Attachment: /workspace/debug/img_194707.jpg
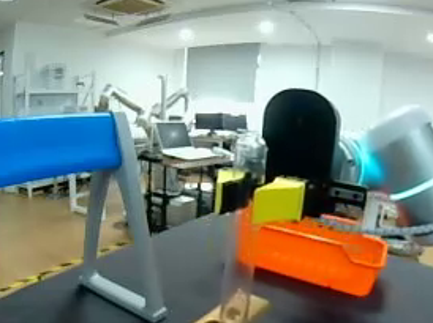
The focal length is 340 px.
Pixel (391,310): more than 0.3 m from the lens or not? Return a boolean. True
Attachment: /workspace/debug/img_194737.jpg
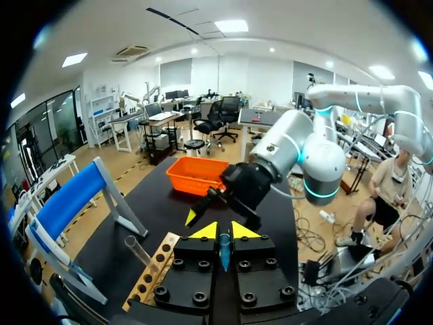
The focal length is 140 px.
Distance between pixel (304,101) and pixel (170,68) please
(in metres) Approximately 5.27 m.
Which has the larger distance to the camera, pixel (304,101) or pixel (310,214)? Pixel (304,101).
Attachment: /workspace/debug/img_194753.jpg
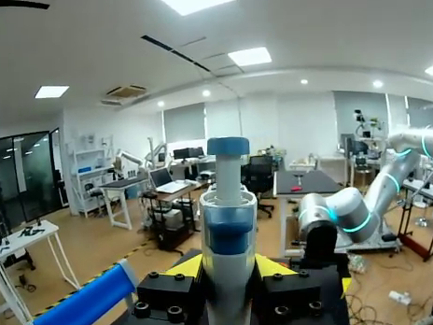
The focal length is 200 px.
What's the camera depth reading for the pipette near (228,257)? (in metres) Approximately 0.07 m.
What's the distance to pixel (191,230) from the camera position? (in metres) Approximately 2.77 m.
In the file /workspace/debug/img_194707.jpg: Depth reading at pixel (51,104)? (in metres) Approximately 4.48 m.
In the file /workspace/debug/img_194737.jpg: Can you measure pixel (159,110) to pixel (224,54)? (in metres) Approximately 3.58 m.
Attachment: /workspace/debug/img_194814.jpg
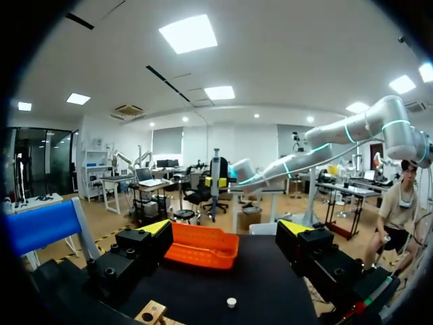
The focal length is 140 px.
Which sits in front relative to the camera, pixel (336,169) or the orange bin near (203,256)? The orange bin near (203,256).
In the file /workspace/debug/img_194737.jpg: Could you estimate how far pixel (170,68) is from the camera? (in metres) Approximately 4.51 m.
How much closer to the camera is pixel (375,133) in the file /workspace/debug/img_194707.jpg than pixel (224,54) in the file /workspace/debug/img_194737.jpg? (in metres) 3.36 m.
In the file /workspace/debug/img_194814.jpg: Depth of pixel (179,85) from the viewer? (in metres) Approximately 2.42 m.
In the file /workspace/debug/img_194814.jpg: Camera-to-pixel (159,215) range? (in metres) Approximately 2.40 m.
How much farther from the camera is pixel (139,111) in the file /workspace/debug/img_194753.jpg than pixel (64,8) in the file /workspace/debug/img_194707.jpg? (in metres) 1.78 m.
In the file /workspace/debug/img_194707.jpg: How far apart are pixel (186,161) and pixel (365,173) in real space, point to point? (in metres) Approximately 1.84 m.
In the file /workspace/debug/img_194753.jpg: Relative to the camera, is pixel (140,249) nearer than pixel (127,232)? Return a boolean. True
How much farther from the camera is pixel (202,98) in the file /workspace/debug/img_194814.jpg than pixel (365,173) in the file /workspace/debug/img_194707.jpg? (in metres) 2.84 m.
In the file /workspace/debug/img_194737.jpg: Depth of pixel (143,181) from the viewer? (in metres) Approximately 0.62 m.
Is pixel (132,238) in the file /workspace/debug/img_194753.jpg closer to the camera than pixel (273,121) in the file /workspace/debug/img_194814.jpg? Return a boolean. True
